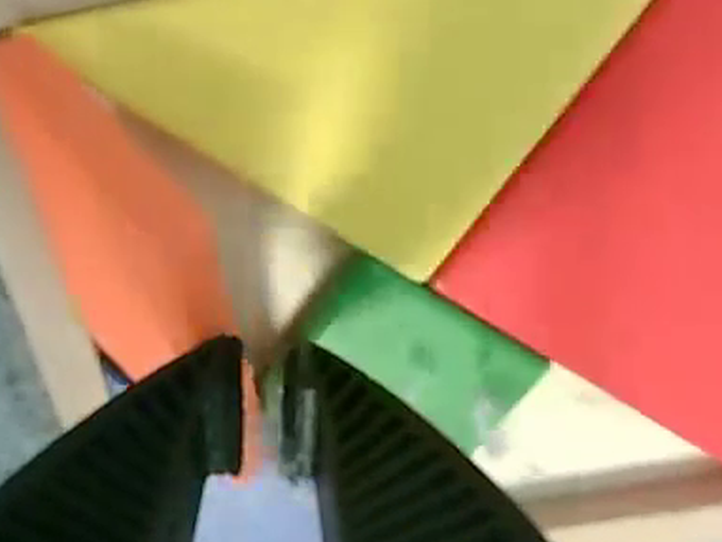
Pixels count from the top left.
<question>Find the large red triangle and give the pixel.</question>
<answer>(637, 242)</answer>
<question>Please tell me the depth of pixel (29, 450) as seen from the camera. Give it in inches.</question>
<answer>6.0 inches</answer>
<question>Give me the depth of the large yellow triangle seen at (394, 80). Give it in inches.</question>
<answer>4.6 inches</answer>
